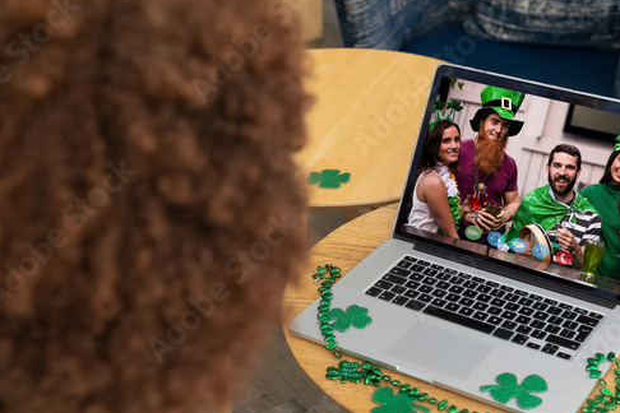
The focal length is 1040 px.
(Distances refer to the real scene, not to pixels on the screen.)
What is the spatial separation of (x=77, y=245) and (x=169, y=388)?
0.11m

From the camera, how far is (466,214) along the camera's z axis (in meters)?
1.43

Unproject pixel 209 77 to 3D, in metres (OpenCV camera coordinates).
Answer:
(-0.06, -0.07, 0.60)

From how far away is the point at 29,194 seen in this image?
0.57 m

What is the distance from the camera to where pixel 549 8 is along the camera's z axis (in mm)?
2395

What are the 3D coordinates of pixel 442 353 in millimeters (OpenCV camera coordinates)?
(165, 184, 1283)

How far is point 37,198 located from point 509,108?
923mm

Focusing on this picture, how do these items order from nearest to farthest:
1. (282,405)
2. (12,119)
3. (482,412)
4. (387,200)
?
(12,119) < (482,412) < (387,200) < (282,405)

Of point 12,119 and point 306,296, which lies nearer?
point 12,119

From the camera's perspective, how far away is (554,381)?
4.04 feet

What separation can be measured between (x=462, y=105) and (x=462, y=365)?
14.4 inches

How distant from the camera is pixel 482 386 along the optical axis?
1.23m

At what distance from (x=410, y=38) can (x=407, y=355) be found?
1360 mm

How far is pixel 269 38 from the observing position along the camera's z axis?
0.63 metres

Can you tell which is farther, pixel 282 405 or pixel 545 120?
pixel 282 405

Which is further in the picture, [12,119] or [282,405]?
[282,405]

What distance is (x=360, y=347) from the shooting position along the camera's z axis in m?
1.30

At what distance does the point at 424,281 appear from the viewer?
1402mm

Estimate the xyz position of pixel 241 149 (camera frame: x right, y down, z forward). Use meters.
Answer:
(-0.04, -0.03, 0.61)

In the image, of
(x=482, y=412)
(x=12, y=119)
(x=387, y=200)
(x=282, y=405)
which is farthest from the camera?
(x=282, y=405)

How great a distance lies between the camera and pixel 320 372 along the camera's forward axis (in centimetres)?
128

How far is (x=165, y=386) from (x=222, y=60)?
198mm

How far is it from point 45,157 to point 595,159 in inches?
35.7
